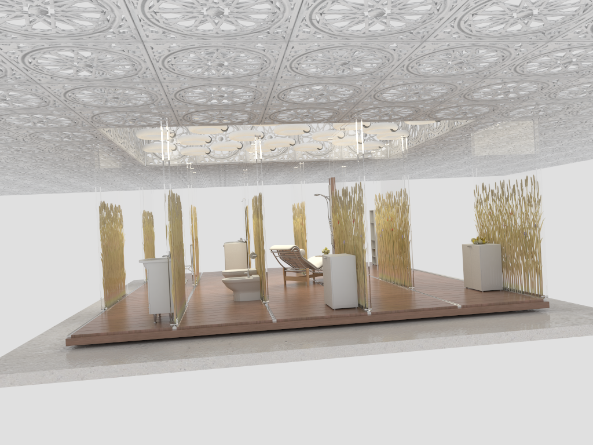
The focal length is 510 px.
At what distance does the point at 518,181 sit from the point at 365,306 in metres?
2.98

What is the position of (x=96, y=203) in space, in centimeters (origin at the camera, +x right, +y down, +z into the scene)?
(-313, -30, 802)

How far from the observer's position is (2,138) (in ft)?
27.0

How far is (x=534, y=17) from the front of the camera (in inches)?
165

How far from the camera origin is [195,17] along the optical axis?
388 centimetres

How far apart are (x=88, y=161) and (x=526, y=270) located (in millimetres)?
8988

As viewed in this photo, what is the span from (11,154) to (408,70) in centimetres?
791

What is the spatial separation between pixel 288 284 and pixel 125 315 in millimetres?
3634

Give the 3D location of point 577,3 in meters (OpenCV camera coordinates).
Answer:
(2.18, -1.69, 3.98)

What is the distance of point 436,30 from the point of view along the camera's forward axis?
4386mm

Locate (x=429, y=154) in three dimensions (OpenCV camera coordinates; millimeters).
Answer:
(3394, -1723, 13115)

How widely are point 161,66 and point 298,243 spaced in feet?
26.4

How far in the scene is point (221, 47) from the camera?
454 centimetres

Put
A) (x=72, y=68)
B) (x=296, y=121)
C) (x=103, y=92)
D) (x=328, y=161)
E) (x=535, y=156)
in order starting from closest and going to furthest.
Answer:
(x=72, y=68), (x=103, y=92), (x=535, y=156), (x=296, y=121), (x=328, y=161)

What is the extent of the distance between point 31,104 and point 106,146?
3.32 metres

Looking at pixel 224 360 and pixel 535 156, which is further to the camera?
pixel 535 156

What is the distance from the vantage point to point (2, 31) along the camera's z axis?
3941mm

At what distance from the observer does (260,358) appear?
219 inches

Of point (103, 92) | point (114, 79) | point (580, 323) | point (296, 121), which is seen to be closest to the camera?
point (114, 79)

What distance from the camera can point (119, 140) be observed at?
943 centimetres

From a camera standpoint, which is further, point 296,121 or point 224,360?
point 296,121

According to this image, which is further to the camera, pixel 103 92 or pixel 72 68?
pixel 103 92

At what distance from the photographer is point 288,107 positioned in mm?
6986
